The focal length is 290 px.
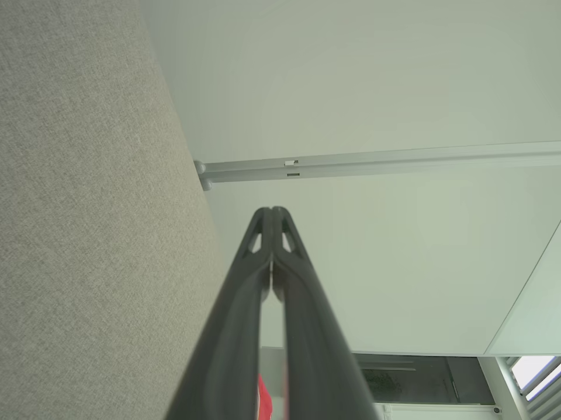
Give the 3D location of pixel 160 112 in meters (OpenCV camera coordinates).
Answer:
(-0.145, -0.120, 0.336)

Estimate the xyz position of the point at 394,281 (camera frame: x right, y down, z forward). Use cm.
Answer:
(32.6, 20.4, 84.0)

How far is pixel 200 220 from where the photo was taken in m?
0.43

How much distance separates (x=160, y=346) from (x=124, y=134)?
0.23m

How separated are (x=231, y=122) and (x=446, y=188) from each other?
19.52 inches

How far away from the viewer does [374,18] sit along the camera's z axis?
0.45m

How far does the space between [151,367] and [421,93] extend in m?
0.58

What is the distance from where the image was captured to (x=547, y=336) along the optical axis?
35.33 inches

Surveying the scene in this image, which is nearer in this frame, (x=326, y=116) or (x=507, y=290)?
(x=326, y=116)

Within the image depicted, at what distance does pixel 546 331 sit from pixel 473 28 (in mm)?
930

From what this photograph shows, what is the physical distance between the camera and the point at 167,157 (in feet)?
1.12

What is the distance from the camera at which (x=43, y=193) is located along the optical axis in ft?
0.57

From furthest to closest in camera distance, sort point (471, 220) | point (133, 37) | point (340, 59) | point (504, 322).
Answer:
point (504, 322)
point (471, 220)
point (340, 59)
point (133, 37)

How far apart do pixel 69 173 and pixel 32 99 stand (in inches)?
2.12

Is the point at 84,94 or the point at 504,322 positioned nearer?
the point at 84,94

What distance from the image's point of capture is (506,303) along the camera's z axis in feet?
2.69

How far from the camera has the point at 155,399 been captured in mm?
289

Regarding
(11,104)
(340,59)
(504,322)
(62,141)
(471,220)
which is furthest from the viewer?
(504,322)

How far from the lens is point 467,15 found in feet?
1.45

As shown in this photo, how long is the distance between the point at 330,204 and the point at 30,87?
64.2 cm

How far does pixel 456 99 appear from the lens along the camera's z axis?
1.728 feet

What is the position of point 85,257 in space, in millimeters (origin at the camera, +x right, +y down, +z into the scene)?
(-149, 37, 208)
